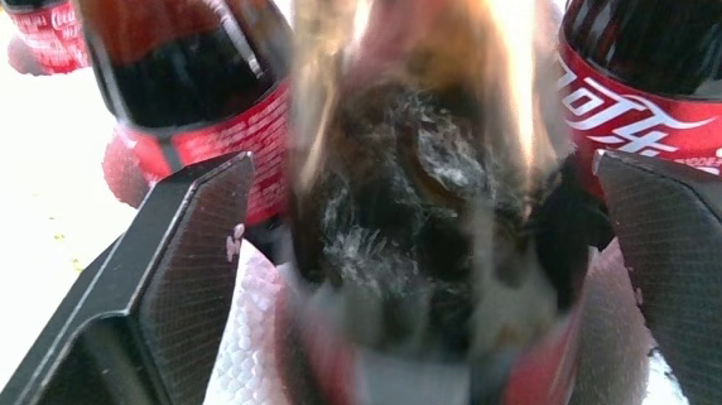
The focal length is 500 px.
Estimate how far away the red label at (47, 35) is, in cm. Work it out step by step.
Physical span ≈ 2.4 cm
Endpoints: (41, 8), (56, 72)
Span in the image = √((56 - 41)² + (72 - 8)²) = 66 px
Distance = focal length × physical span / span in the image = 500 × 2.4 / 66 = 18.2 cm
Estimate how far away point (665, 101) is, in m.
0.110
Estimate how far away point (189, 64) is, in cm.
11.9
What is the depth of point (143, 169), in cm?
14.2
